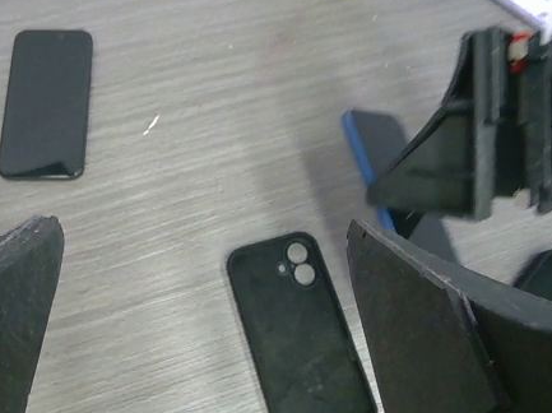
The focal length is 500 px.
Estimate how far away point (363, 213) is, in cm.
42.4
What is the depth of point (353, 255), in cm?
14.6
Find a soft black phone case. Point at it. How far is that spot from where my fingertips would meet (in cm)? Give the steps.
Where the fingertips would meet: at (204, 232), depth ≈ 14.9 cm
Soft black phone case: at (318, 397), depth ≈ 36.4 cm
Forward = object depth - fingertip depth = 36.4 - 14.9 = 21.5 cm
Right of the fingertips ≈ 7.8 cm
Down from the fingertips ≈ 14.7 cm
Straight-line distance = √(forward² + right² + down²) = √(21.5² + 7.8² + 14.7²) = 27.2 cm
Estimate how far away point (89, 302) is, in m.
0.38
